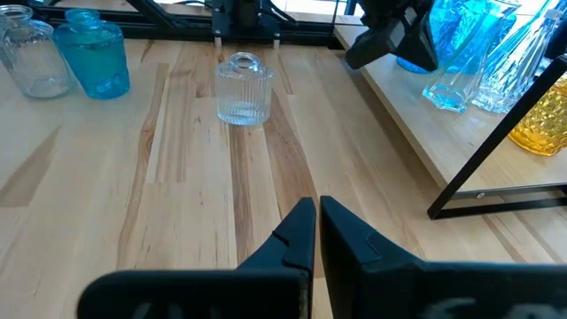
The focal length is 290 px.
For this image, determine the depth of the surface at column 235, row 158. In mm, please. It's 331 millimetres away.
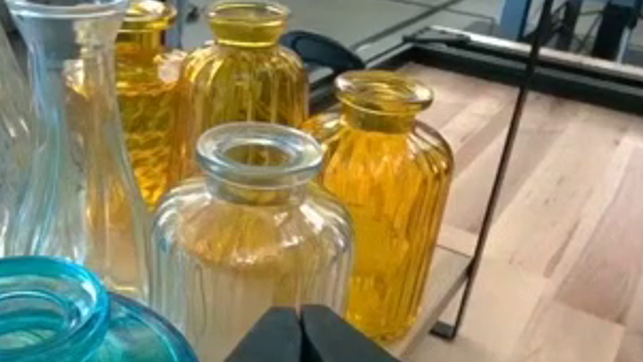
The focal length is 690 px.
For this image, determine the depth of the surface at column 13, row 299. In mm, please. It's 124 millimetres away.
